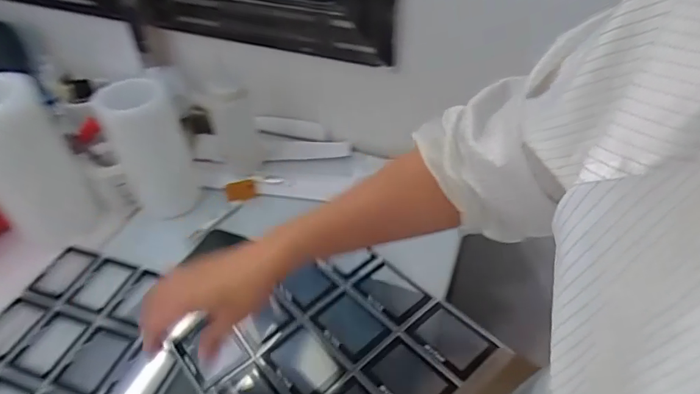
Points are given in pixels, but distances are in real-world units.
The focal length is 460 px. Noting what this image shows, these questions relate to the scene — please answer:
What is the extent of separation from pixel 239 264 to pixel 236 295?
27 mm

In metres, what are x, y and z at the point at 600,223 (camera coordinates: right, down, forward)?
(0.106, 0.011, 0.196)

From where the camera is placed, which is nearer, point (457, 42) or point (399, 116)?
point (457, 42)

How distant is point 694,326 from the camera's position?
196 mm

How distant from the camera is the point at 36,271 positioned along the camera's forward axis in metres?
0.671

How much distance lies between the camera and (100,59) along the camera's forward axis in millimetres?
982

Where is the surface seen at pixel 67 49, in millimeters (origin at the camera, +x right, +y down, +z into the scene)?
(-617, -323, 1007)

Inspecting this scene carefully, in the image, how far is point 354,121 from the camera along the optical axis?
33.11 inches

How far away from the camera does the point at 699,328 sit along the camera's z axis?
0.194 m

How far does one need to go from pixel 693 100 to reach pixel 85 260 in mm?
736

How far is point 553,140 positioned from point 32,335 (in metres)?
0.653

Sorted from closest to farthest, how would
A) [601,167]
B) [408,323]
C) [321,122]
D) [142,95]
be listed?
[601,167], [408,323], [142,95], [321,122]

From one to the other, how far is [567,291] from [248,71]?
28.37 inches

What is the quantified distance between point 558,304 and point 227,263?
0.284m

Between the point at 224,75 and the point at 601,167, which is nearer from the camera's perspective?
the point at 601,167

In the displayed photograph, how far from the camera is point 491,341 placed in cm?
52.3

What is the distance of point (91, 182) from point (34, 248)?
0.409 feet

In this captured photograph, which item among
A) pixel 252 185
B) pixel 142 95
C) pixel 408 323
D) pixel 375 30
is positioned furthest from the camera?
pixel 252 185

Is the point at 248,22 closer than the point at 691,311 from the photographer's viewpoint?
No

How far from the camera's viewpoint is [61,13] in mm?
948

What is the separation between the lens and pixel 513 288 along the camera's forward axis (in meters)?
0.976

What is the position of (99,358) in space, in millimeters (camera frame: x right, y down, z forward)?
(-307, 198, 563)

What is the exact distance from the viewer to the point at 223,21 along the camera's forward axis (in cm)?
77.9
